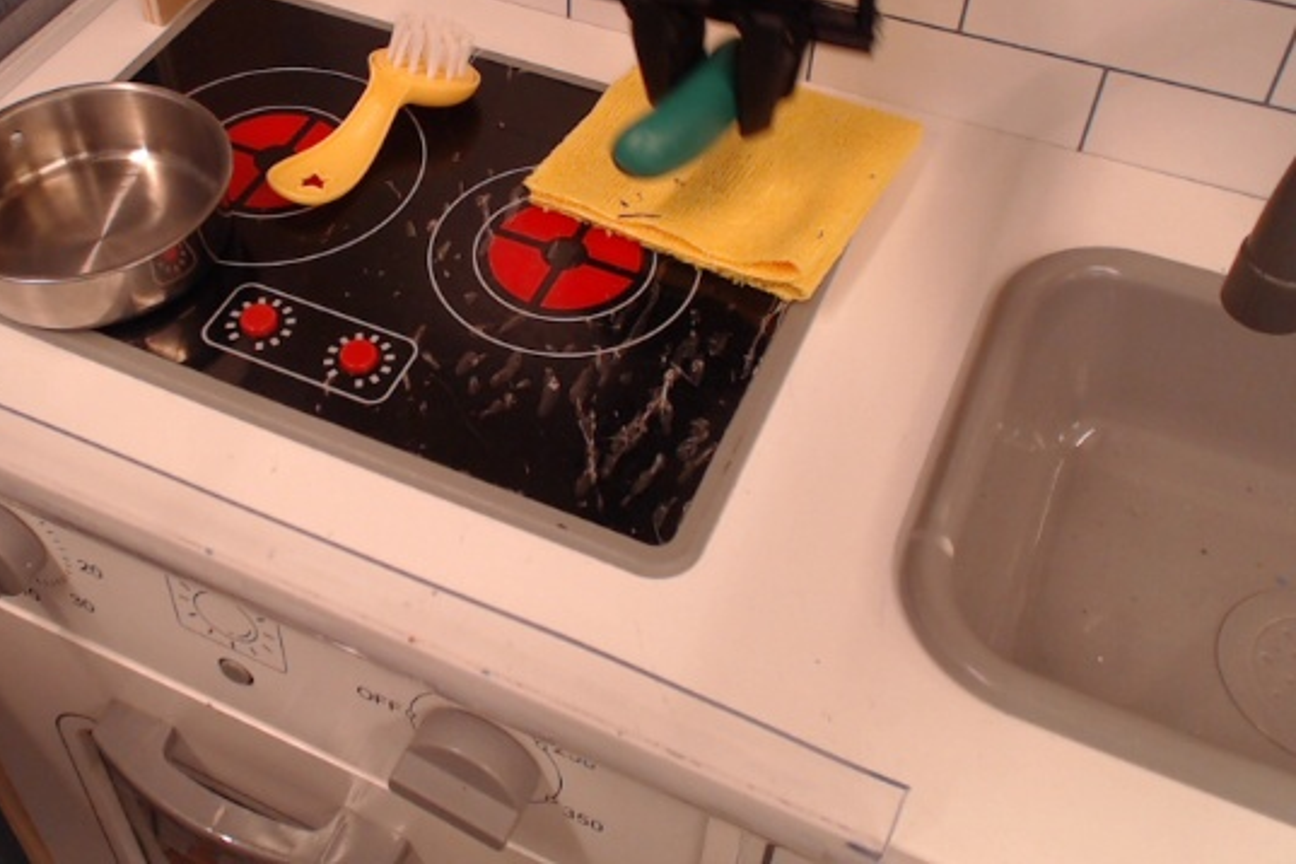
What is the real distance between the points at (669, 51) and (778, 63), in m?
0.040
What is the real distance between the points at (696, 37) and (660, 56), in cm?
2.5
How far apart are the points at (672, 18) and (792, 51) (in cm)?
4.2
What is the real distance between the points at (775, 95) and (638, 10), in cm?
5.2
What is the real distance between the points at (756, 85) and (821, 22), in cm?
3.0
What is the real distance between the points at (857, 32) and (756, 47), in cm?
3.2
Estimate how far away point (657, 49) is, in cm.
48.4
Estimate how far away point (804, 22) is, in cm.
46.0
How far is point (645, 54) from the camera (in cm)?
48.9
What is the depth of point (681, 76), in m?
0.503
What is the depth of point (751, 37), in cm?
46.1
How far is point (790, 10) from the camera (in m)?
0.454
